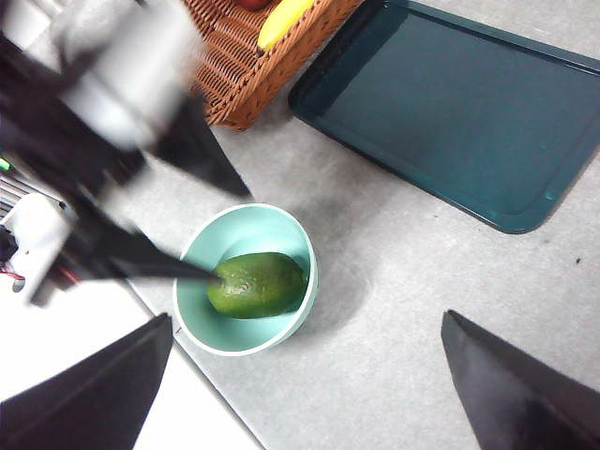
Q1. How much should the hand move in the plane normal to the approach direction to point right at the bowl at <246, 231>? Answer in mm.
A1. 55 millimeters to the left and 69 millimeters down

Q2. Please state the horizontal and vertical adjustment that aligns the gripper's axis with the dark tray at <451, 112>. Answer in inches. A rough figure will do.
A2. 5 inches to the right, then 1 inch up

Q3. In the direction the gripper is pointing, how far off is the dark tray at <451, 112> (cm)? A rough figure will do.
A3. 28 centimeters

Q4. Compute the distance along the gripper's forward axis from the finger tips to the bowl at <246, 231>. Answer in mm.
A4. 242 millimeters

